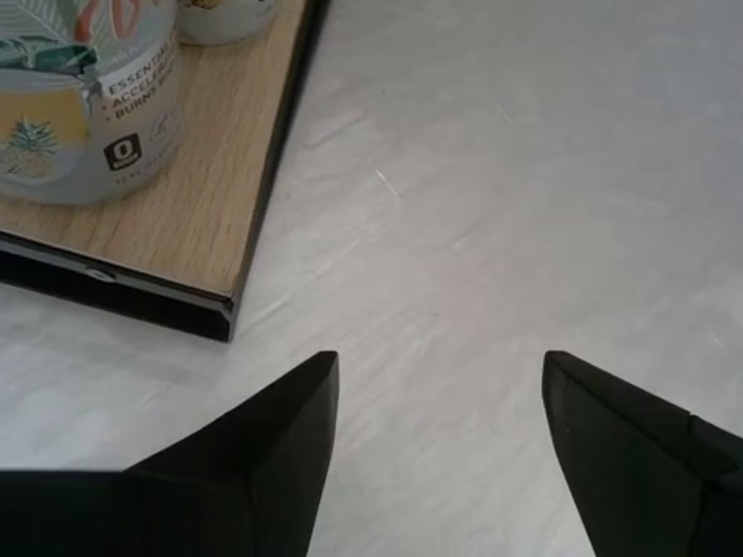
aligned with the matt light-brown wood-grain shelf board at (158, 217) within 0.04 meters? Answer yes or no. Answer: No
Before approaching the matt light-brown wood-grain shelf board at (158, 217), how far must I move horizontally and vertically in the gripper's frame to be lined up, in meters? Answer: 0.074 meters left; 0.026 meters up
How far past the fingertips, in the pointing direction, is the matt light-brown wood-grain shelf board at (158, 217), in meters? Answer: About 0.036 meters
